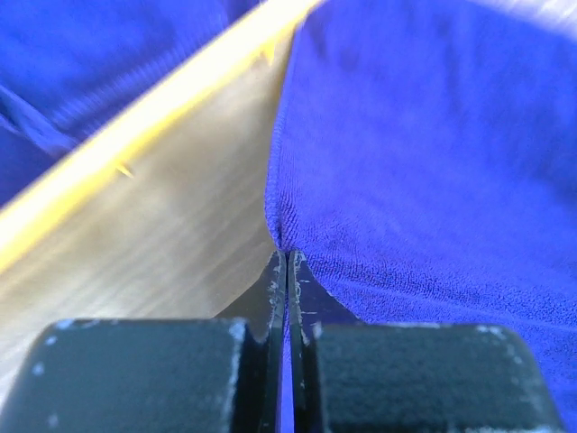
Is point (67, 52) located more distant from the camera compared to point (392, 170)?
No.
How far away from the viewer does point (443, 28) sit?
265 millimeters.
Given 600 millimeters, is point (206, 187) nearer the camera than that?
Yes.
What's the distance to point (430, 121) from the camera position?
263 millimeters.
Point (292, 289) further away than point (83, 316)?
No.
what's the real distance point (430, 121) to point (392, 170)
50 millimeters.
